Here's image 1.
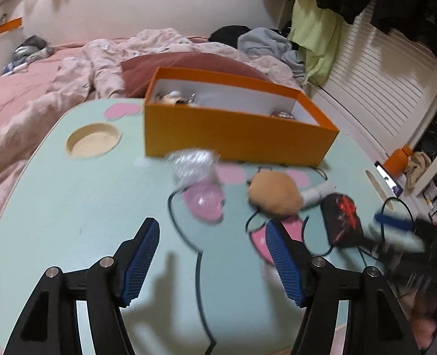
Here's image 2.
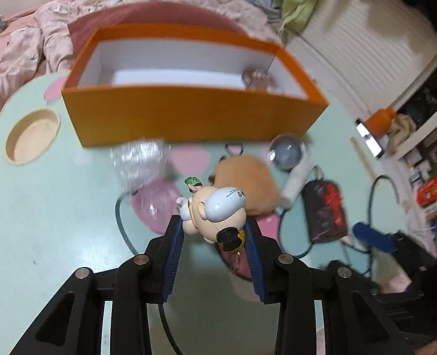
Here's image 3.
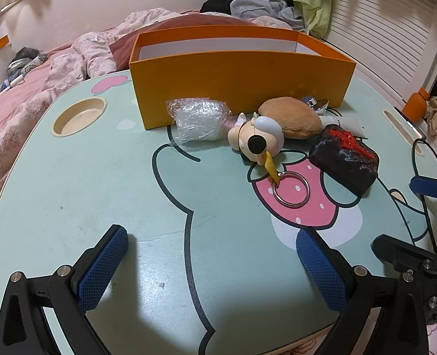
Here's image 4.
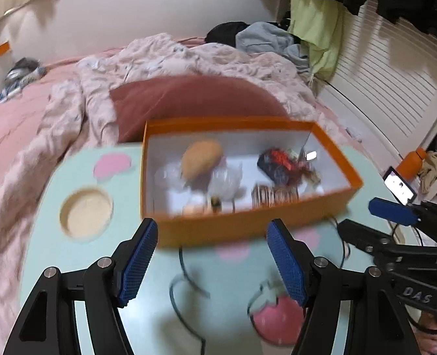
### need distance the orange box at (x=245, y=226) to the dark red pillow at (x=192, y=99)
21.2 cm

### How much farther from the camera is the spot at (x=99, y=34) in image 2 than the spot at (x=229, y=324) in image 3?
6.6 cm

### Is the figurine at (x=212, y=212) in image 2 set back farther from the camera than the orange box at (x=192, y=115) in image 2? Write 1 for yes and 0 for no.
0

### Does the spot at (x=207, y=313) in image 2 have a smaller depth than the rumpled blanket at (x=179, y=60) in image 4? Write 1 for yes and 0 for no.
1

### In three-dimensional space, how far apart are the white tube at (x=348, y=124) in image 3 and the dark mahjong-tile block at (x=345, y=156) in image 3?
7.2 cm

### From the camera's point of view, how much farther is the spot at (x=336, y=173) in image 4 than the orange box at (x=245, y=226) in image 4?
6.2 cm

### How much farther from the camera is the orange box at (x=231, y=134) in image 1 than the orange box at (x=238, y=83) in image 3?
4.8 cm

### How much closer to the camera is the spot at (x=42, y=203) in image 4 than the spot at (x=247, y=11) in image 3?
62.8 cm

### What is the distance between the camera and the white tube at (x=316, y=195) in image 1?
20.3 cm

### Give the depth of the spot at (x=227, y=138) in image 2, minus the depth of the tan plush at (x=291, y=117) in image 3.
5.1 cm

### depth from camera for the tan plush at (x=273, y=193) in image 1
17.6 cm

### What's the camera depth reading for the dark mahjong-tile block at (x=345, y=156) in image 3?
12.9 cm

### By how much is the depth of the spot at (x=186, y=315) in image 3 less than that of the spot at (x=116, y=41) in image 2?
8.3 cm

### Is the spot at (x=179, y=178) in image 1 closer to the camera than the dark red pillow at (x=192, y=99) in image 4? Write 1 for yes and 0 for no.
1

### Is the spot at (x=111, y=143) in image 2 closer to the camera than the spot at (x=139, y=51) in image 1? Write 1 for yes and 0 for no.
1

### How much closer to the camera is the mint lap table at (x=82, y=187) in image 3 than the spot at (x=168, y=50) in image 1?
32.6 cm

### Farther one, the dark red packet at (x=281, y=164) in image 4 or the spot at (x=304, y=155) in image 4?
The spot at (x=304, y=155) in image 4

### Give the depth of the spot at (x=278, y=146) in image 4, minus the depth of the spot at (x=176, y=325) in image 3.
20.6 cm

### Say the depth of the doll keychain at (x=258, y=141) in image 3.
12.7 cm

